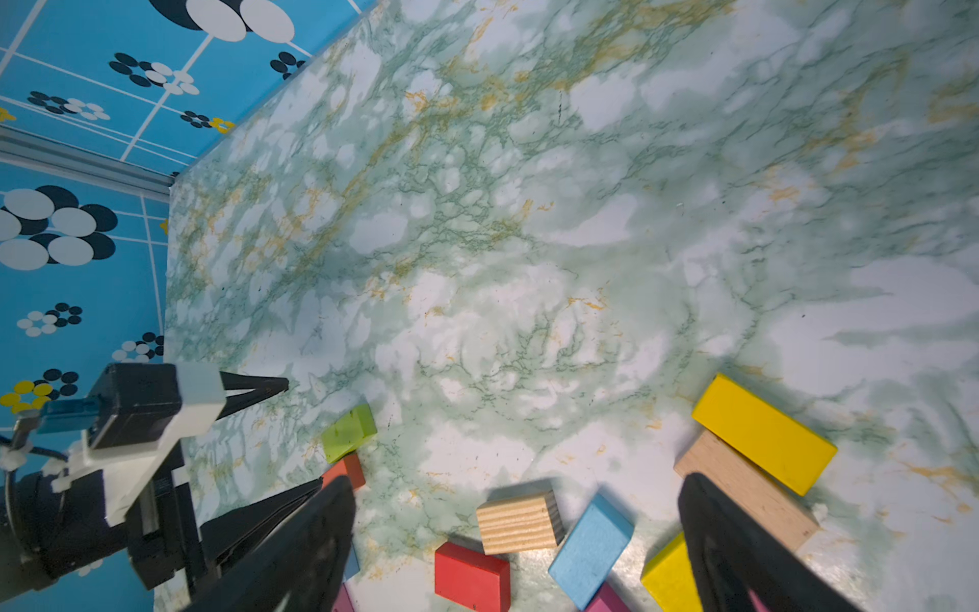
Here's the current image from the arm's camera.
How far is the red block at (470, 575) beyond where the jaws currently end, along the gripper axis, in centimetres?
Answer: around 7.2 cm
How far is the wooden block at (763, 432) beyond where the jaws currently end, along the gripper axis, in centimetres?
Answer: around 6.6 cm
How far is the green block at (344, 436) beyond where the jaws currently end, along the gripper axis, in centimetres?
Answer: around 16.3 cm
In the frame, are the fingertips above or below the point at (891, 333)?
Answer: below
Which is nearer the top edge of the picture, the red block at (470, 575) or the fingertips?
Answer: the fingertips
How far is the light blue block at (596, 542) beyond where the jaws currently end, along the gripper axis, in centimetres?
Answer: around 6.1 cm
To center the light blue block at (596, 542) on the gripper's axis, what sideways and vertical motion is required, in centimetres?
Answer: right: 5.2 cm / down: 12.7 cm
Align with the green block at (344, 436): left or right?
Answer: left
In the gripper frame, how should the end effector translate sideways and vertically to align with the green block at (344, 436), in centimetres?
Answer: left: 15.2 cm / down: 15.7 cm
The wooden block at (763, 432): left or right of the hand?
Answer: right
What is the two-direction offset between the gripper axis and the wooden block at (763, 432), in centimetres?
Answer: right: 12.8 cm / down: 4.6 cm
